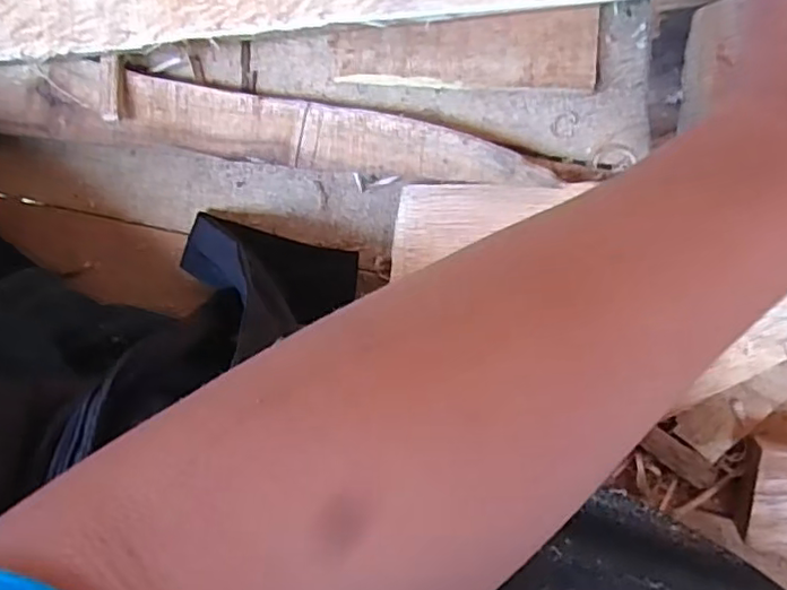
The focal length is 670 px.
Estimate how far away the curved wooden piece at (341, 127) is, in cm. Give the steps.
Opposite edges: (127, 105), (552, 174)
Actual size ≈ 20.9 cm
Size in the image = √((552 − 127)² + (174 − 105)²) = 431 px
Depth = focal length × actual size / size in the image = 670 × 20.9 / 431 = 32.5 cm
